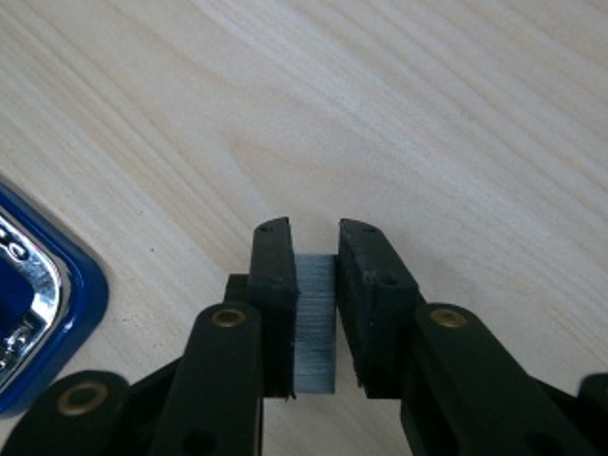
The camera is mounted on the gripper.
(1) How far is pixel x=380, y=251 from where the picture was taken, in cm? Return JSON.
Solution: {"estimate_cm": 8.6}
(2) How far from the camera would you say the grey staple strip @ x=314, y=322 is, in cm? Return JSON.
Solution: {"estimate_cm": 9.5}
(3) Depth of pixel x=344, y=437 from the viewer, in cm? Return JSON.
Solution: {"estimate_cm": 12.0}
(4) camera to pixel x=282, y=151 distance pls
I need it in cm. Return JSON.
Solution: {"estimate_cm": 13.4}
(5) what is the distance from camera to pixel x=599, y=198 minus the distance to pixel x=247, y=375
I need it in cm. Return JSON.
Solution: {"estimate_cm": 7.2}
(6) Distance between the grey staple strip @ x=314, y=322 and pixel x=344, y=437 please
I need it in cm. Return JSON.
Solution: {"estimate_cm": 4.7}
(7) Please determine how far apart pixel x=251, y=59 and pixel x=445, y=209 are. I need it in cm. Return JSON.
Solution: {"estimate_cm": 8.1}
